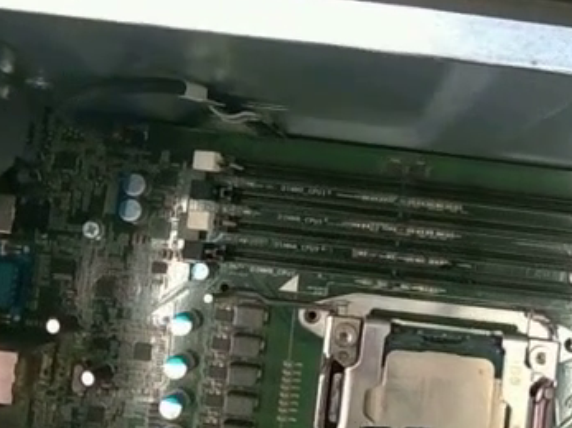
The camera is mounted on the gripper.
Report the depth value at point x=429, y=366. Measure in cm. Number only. 22.3
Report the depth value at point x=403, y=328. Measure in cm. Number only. 22.8
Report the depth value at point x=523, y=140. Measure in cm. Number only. 19.3
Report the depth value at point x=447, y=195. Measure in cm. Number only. 23.1
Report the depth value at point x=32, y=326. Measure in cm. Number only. 24.0
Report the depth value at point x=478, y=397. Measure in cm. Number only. 22.1
